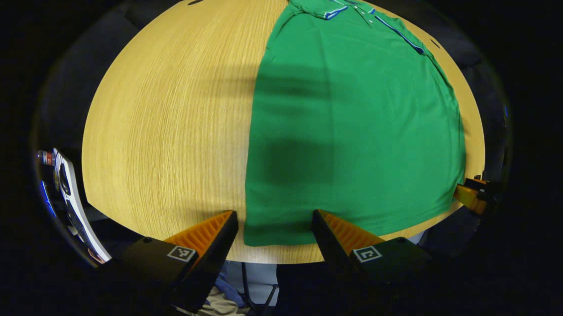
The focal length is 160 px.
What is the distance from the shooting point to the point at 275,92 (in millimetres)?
142

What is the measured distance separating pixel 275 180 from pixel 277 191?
0.037 feet

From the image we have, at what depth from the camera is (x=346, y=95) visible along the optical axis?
146 millimetres

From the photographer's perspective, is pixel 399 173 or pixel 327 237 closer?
pixel 327 237

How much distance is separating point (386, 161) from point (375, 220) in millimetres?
75

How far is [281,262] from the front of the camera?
0.462 feet

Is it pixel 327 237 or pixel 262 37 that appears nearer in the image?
pixel 327 237

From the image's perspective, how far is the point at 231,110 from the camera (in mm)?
141

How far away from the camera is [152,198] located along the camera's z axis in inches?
5.20

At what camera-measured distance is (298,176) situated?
140 mm

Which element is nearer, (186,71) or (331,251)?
(331,251)

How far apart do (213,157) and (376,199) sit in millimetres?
170

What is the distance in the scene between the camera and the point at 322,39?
15.0 centimetres

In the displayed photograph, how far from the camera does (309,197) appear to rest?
139 mm

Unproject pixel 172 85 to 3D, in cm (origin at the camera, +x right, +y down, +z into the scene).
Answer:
(-12.8, -9.6, 13.7)

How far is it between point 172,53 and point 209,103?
137mm

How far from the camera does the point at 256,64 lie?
0.14m

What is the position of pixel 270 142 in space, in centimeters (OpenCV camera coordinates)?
(-1.0, -1.5, 14.0)

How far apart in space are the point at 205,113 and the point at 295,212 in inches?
5.43

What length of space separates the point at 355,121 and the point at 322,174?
6.9 cm

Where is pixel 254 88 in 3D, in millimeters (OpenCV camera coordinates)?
(-27, -79, 143)
